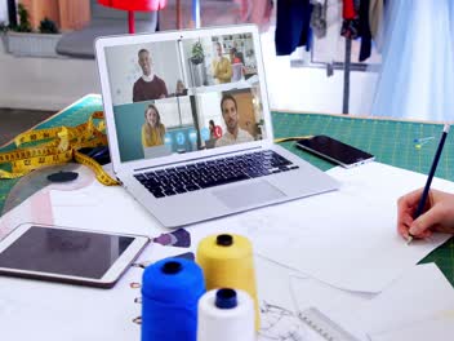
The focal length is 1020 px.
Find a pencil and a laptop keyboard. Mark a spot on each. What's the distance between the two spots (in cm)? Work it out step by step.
Pencil: at (430, 177), depth: about 152.5 cm
Laptop keyboard: at (213, 173), depth: about 166.7 cm
Gap across the image: about 33.7 cm
Depth gap = 166.7 - 152.5 = 14.2 cm
Distance = sqrt(gap across the image^2 + depth gap^2) = sqrt(33.7^2 + 14.2^2) = 36.6 cm
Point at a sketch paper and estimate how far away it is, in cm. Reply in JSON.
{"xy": [350, 230], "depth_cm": 151.6}
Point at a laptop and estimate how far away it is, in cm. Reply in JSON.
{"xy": [191, 120], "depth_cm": 170.3}
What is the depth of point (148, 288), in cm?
113.9
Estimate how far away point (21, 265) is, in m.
1.36
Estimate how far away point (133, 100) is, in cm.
164.4
